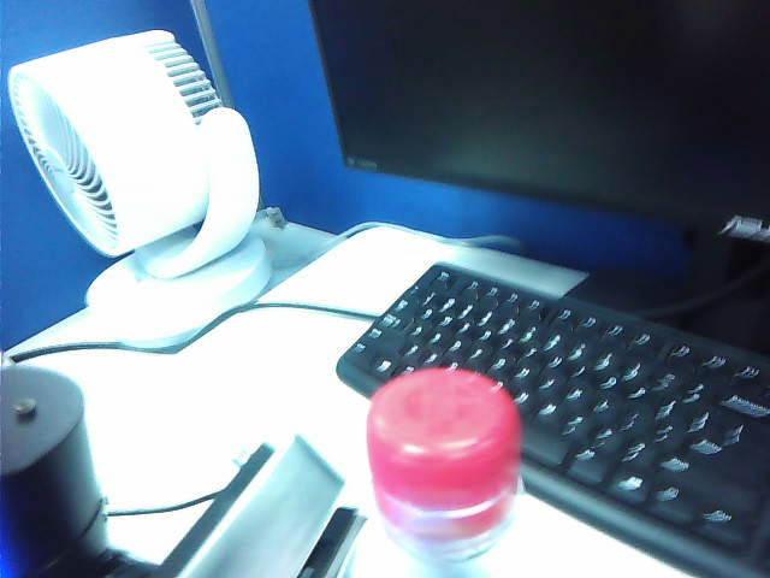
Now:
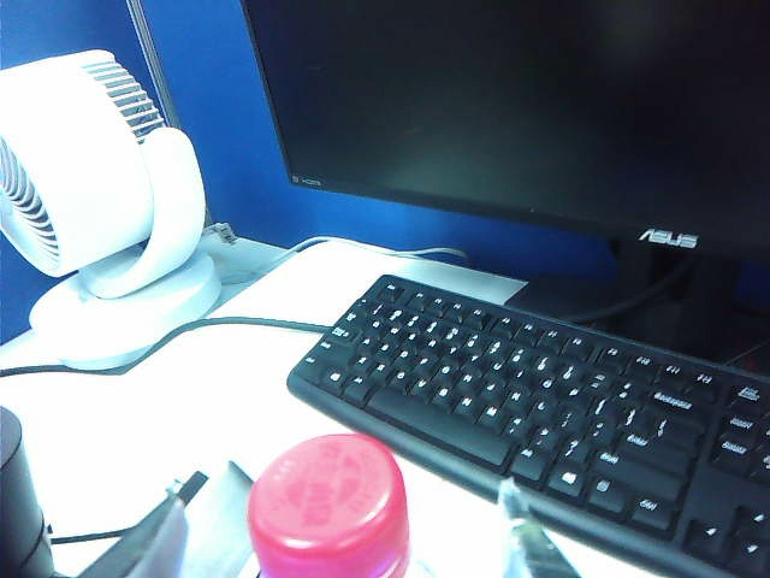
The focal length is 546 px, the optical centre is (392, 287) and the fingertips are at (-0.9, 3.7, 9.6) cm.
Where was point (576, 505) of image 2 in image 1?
[640, 511]
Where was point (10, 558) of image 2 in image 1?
[68, 528]
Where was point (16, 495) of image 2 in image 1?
[74, 467]
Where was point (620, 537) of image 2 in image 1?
[687, 549]
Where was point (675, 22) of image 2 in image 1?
out of view
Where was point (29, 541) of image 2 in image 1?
[88, 512]
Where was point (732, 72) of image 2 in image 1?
out of view
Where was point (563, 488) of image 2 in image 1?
[627, 492]
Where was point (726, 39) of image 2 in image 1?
out of view
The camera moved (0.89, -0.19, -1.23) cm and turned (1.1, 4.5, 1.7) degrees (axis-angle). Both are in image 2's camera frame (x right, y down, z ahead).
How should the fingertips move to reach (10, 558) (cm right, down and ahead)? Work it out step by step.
In image 1: (68, 528)
Lens distortion: small, but the point shifts too little to triangulate reliably
Depth by eye ≈ 18.2 cm
Right of the camera = (x - centre x) × depth / focal length = (10 - 392) × 18.2 / 546 = -12.7 cm
Down from the camera = (y - centre y) × depth / focal length = (558 - 287) × 18.2 / 546 = 9.0 cm
Offset = (right, down, depth) - fingertips = (-12.7, 9.0, 18.2) - (-0.9, 3.7, 9.6) = (-11.8, 5.3, 8.6) cm
Between the fingers? no
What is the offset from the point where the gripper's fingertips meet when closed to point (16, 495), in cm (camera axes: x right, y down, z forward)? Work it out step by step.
In image 1: (74, 467)
Lens distortion: small
Corrected for the turn = (74, 467) rotated by (-1.1, -4.5, -1.7) degrees = (17, 499)
Parallax in y = 499 - 495 = 4 px, too small to triangulate
Depth by eye ≈ 18.0 cm
Right of the camera = (x - centre x) × depth / focal length = (16 - 392) × 18.0 / 546 = -12.4 cm
Down from the camera = (y - centre y) × depth / focal length = (495 - 287) × 18.0 / 546 = 6.9 cm
Offset = (right, down, depth) - fingertips = (-12.4, 6.9, 18.0) - (-0.9, 3.7, 9.6) = (-11.5, 3.2, 8.4) cm
Between the fingers? no
